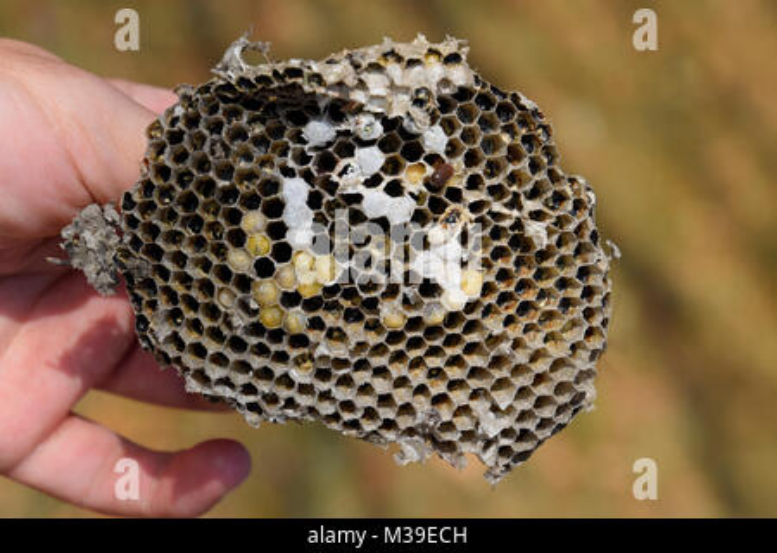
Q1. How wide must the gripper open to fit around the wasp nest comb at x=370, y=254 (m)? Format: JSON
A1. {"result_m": 0.115}

